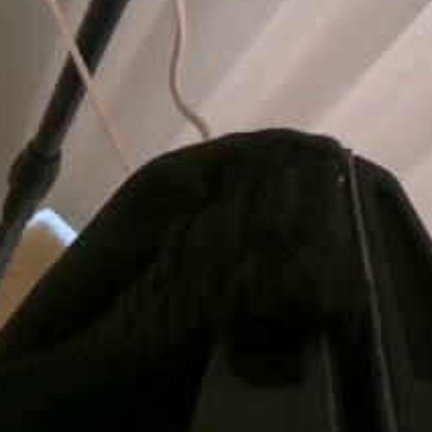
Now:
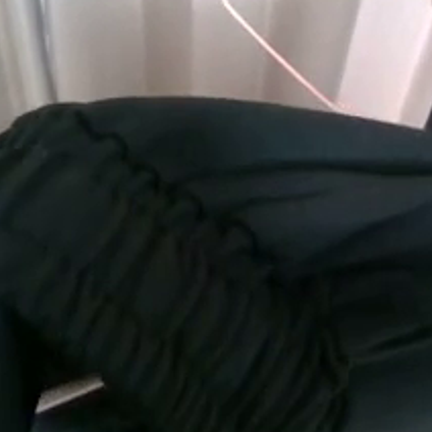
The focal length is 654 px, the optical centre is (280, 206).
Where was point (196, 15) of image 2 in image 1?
out of view
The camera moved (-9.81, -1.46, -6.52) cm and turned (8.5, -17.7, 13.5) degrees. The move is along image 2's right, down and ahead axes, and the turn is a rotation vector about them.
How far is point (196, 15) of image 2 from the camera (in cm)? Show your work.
Same point in image 1: out of view, so can't triangulate
Estimated depth ~ 84.3 cm
